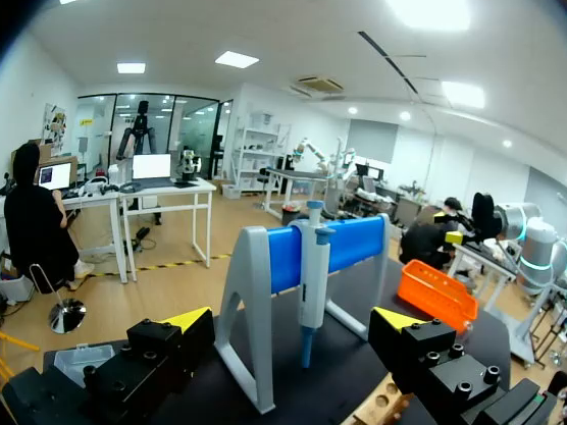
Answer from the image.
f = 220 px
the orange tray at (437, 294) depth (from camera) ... 0.47 metres
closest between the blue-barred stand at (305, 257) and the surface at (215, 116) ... the blue-barred stand at (305, 257)
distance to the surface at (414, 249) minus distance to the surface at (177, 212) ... -1.40 metres
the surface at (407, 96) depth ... 3.00 metres
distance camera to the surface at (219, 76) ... 3.90 metres
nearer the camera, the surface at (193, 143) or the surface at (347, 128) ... the surface at (193, 143)
